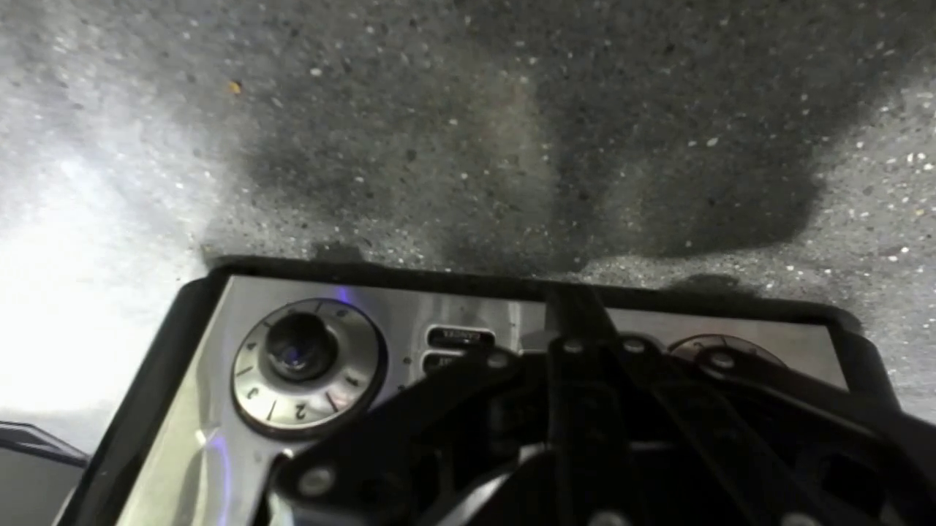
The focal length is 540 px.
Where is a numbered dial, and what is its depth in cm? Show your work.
Position in the image: (308, 364)
Opposite edges: (235, 365), (379, 365)
Size in pixels = 379 - 235 = 144 px
Real size ≈ 4.8 cm
Distance from the camera = focal length * real size / size in pixels = 540 * 4.8 / 144 = 18.0 cm
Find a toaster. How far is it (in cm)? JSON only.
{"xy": [410, 315], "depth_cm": 20.0}
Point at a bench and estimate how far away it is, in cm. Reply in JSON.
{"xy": [454, 145], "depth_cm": 16.2}
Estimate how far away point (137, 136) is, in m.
0.17
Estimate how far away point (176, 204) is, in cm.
19.6
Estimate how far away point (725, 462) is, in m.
0.08
